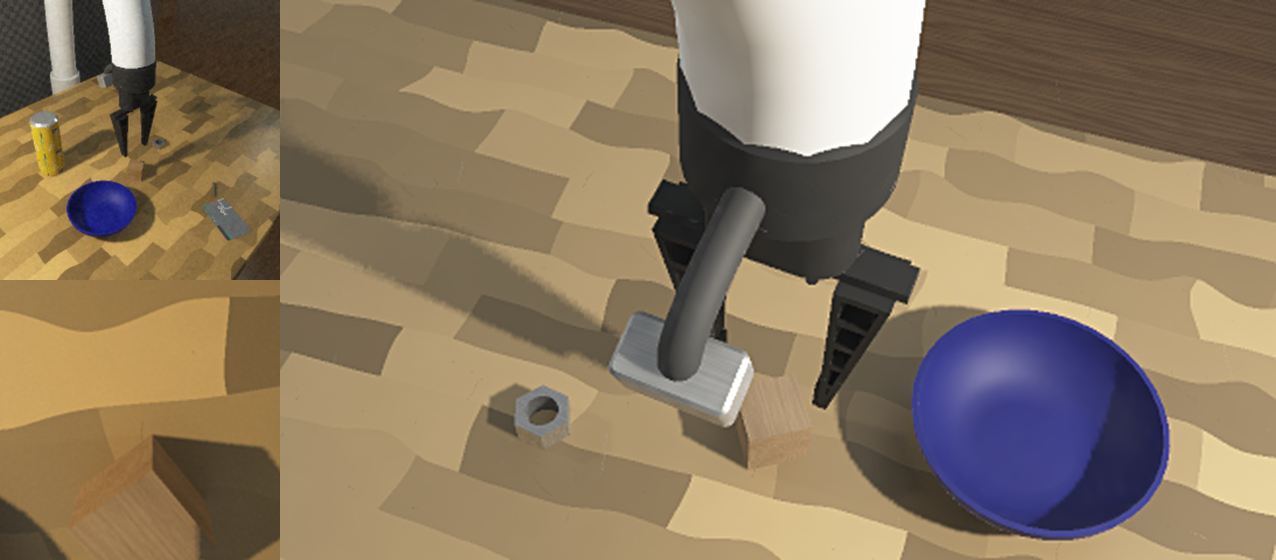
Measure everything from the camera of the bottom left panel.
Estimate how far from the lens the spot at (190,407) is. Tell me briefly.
About 18.7cm.
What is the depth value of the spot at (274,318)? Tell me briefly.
About 17.8cm.
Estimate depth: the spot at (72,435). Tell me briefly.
About 19.0cm.
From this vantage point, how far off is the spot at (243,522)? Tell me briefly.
Depth: 19.9cm.
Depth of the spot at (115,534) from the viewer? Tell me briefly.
Approximately 16.6cm.
